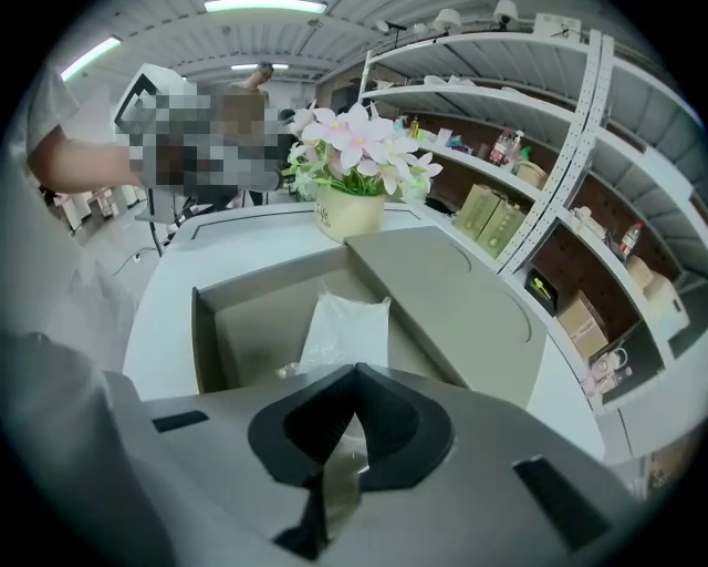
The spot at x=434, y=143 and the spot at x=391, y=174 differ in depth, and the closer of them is the spot at x=391, y=174.
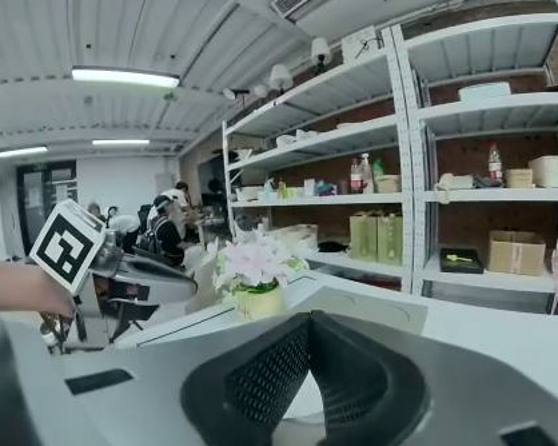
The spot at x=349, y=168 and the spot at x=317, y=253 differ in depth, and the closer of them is the spot at x=317, y=253.
